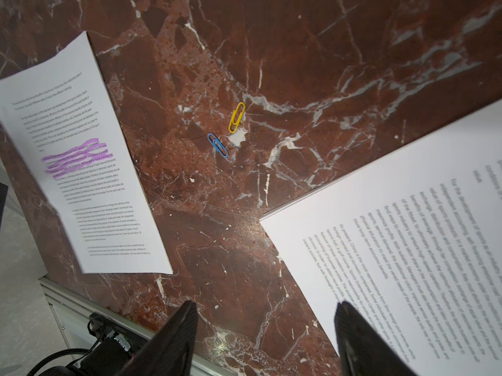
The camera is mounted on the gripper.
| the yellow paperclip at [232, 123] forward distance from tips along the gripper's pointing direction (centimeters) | 14.4 |
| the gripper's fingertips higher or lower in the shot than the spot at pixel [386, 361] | higher |
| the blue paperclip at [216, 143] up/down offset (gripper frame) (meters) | up: 0.031 |
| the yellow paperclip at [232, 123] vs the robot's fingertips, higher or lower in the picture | higher |
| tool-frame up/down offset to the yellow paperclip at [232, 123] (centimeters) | up: 5.0 |
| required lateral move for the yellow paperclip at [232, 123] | left |
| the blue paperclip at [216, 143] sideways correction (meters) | left: 0.051 |
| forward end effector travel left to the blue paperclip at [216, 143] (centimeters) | 15.0 |
